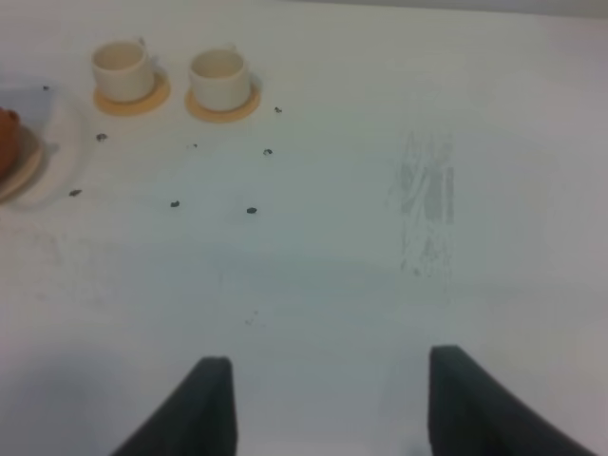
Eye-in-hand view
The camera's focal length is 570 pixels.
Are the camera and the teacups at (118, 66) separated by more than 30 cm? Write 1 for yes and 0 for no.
1
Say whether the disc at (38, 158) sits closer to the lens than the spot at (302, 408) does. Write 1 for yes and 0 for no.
0
